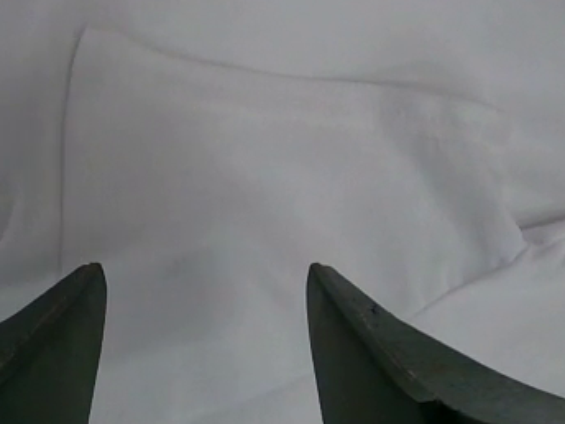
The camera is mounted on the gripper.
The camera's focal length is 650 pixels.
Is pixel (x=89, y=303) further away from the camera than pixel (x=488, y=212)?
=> No.
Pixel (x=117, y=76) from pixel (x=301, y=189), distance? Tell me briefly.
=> The straight-line distance between pixel (x=117, y=76) and pixel (x=301, y=189) is 7.5 cm.
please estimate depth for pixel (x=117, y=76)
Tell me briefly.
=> Pixel (x=117, y=76) is at a depth of 21.4 cm.
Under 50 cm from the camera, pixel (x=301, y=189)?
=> Yes.
